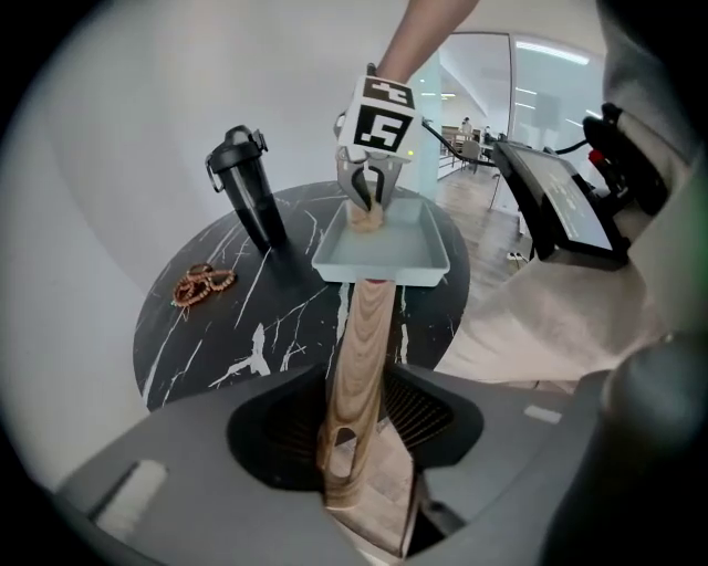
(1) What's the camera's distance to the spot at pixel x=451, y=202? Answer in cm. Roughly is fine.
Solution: 198 centimeters.
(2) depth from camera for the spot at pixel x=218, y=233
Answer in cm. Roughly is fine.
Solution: 43 centimeters.
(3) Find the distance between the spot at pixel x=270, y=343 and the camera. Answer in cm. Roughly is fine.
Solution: 17 centimeters.
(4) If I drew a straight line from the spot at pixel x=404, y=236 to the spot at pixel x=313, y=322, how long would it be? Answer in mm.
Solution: 205 millimeters.
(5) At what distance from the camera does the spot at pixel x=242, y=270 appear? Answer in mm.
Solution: 274 millimeters.
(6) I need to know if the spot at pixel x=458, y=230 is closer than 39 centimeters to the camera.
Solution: Yes.
